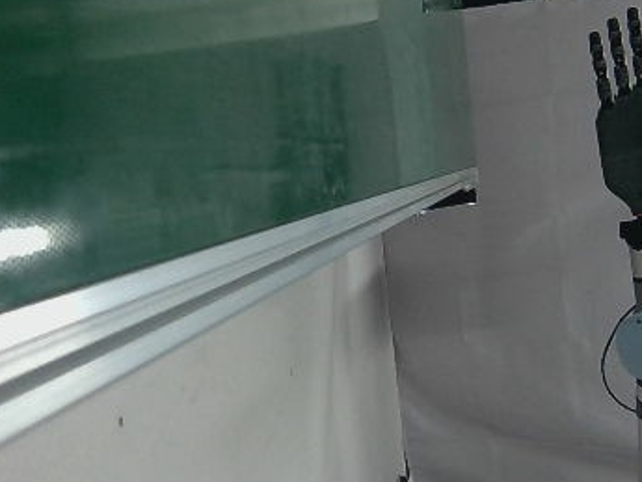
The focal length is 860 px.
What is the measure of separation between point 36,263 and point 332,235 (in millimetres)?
203

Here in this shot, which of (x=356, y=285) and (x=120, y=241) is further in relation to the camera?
(x=356, y=285)

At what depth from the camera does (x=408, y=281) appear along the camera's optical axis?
1507mm

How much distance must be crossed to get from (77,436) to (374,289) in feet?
3.004

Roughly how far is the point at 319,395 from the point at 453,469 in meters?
0.594

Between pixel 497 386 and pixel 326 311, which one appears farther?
pixel 497 386

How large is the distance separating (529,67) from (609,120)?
38.8 centimetres

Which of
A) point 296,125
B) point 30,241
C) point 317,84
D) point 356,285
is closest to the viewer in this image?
point 30,241

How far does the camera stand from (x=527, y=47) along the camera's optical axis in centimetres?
139.8

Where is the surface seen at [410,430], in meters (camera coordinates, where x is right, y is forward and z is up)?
(0.160, 1.551, -0.336)

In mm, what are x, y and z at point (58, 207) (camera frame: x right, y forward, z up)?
(-44, 148, 6)

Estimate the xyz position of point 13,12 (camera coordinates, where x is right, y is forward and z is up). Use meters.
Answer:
(-0.048, 0.138, 0.036)

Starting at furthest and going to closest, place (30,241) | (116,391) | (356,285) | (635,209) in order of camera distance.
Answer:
1. (356,285)
2. (635,209)
3. (116,391)
4. (30,241)

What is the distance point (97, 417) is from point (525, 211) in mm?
1015

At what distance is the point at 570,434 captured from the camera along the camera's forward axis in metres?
1.472

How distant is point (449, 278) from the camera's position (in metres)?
1.487

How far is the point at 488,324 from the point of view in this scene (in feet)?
4.862

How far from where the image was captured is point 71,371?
15.0cm

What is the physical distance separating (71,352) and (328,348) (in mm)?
953

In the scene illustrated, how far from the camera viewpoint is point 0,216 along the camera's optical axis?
132 mm

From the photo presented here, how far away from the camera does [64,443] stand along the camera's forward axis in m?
0.519

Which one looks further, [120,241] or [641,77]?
[641,77]

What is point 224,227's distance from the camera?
22.3 cm
